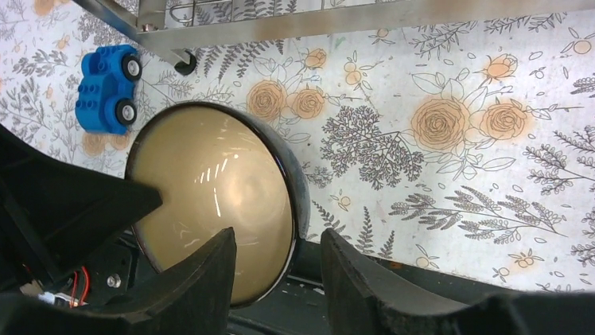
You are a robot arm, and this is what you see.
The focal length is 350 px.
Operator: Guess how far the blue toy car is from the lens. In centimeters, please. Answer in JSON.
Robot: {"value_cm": 34.3}
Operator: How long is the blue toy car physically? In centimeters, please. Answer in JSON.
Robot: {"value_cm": 9.4}
